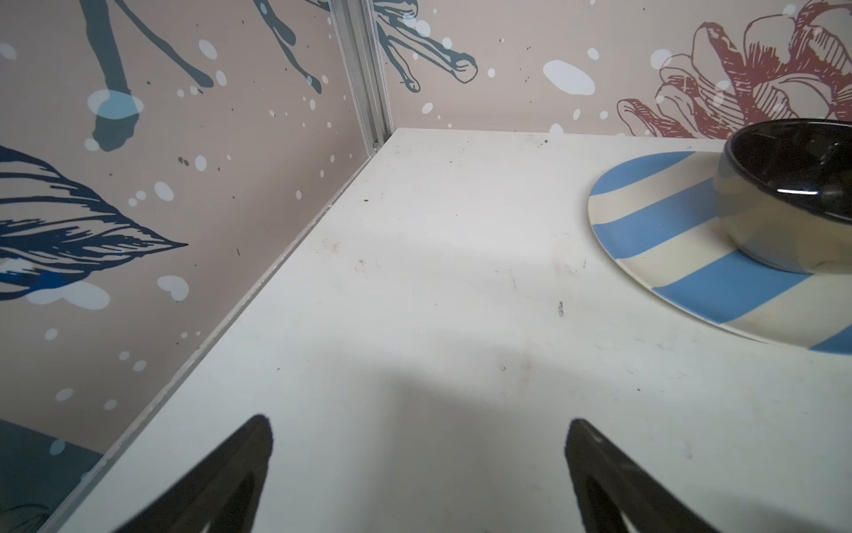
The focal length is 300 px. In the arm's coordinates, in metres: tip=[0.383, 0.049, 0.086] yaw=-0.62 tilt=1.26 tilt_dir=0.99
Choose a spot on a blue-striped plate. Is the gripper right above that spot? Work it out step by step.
Blue-striped plate: pixel (668, 240)
Where the gripper would land: (439, 486)
Error right in the image ≈ 0.181 m
Error up in the image ≈ 0.138 m
Image right, in the arm's axes = (cos(yaw), sin(yaw)) = (cos(-0.62), sin(-0.62)) = (0.814, -0.581)
Image up, in the arm's axes = (-sin(yaw), cos(yaw)) = (0.581, 0.814)
Move = error right × image right + error up × image up = 0.181 × (0.814, -0.581) + 0.138 × (0.581, 0.814) = (0.228, 0.007) m
New position = tip + move = (0.383, 0.049) + (0.228, 0.007) = (0.611, 0.056) m
Length of the move = √(0.228² + 0.007²) = 0.228 m
Lined up (within 0.02 m)? 0.228 ≥ 0.02, so no
